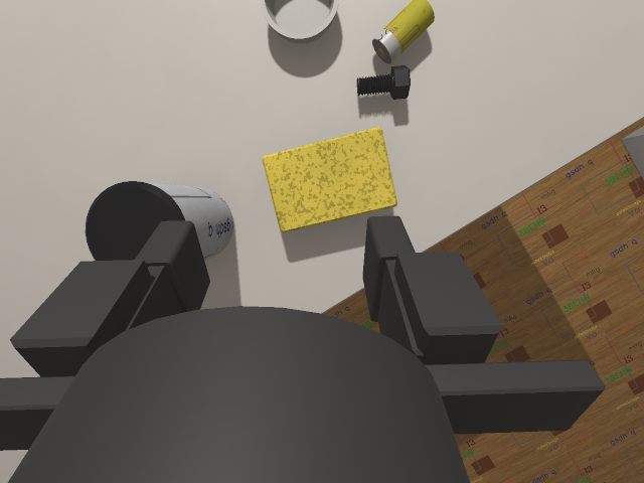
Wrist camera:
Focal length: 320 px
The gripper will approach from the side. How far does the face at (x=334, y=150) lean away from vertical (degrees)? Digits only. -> 90
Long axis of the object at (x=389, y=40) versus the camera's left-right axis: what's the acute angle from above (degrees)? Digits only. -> 43
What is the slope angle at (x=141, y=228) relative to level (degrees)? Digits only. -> 0
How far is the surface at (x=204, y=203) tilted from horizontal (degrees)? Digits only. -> 90
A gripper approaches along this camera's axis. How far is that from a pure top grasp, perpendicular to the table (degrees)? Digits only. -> 8
